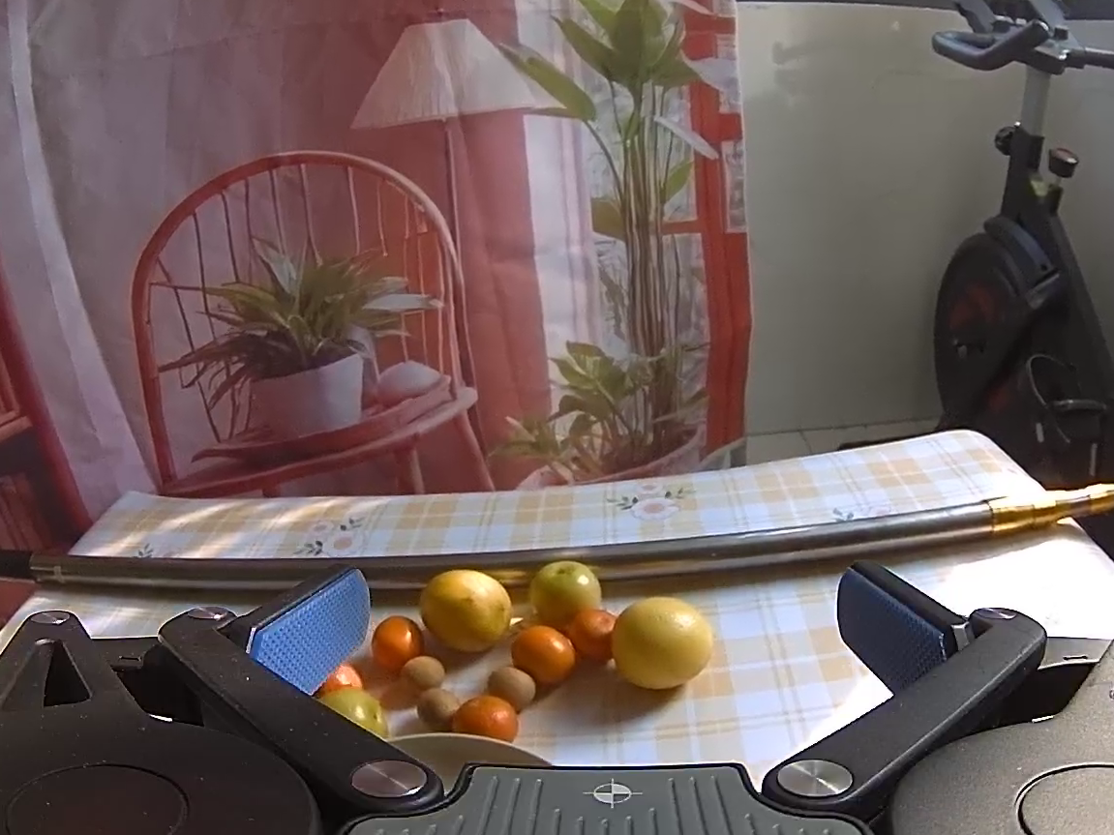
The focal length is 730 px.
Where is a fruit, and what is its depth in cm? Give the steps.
Position in the image: (531, 641)
Edges: (517, 633), (569, 675)
Size in pixels = sqrt((569 - 517)**2 + (675 - 633)**2) = 67 px
Actual size ~ 4.1 cm
Depth = focal length * actual size / size in pixels = 730 * 4.1 / 67 = 44.7 cm
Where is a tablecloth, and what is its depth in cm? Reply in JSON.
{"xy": [794, 650], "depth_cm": 43.2}
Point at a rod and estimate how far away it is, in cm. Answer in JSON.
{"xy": [637, 558], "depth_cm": 50.2}
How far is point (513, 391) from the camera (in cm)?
99.4
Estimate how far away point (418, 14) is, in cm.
73.9
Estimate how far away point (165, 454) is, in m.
0.74
